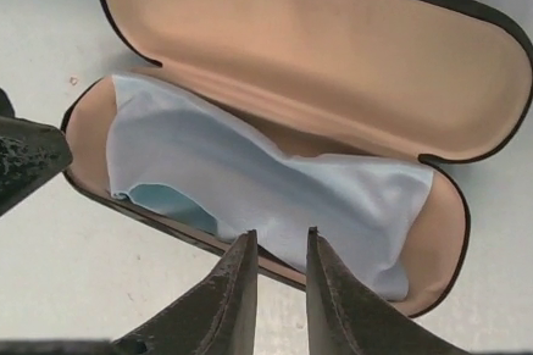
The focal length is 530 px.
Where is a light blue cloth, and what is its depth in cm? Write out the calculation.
Position in the image: (200, 170)
Endpoints: (108, 136), (407, 232)
Span in pixels = sqrt((407 - 108)^2 + (232 - 136)^2) = 314 px
True span: about 12.0 cm
Depth = focal length * true span / span in pixels = 530 * 12.0 / 314 = 20.3 cm
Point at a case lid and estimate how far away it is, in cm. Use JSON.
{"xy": [315, 42], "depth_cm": 18.3}
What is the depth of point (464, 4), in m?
0.167
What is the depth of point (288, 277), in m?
0.189
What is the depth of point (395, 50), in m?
0.174
